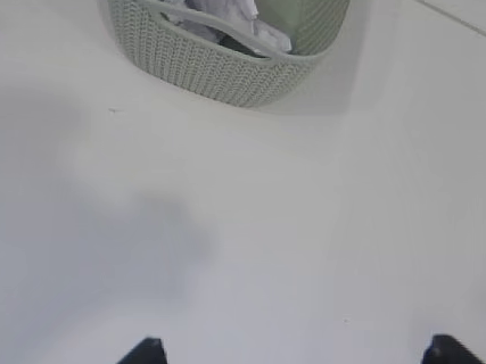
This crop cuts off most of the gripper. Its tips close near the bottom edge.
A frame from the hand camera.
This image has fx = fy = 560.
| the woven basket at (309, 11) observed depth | 45 cm. |
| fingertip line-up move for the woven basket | Right: 2 cm / up: 5 cm. |
